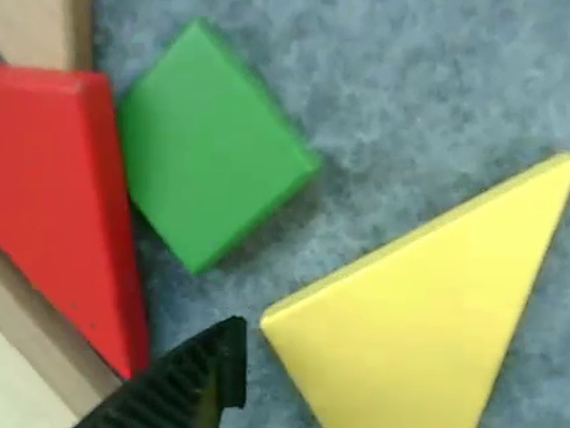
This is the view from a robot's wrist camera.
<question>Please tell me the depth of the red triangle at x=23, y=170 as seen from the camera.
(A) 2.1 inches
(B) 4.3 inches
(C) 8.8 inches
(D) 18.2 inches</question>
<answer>B</answer>
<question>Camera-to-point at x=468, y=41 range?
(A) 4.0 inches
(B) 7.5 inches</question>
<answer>A</answer>
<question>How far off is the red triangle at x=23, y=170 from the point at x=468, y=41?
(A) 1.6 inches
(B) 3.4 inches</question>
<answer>B</answer>
